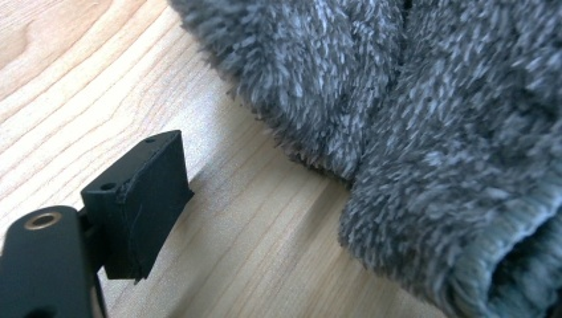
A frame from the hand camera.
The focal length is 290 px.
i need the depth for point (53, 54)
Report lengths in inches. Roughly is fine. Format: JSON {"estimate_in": 5}
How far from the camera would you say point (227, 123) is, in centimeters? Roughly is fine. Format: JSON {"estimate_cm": 11}
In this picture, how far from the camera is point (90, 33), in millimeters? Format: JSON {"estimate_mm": 127}
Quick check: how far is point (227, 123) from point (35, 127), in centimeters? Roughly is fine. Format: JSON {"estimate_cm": 7}
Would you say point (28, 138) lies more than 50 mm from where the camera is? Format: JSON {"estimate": true}
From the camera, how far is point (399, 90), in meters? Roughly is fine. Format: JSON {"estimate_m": 0.07}
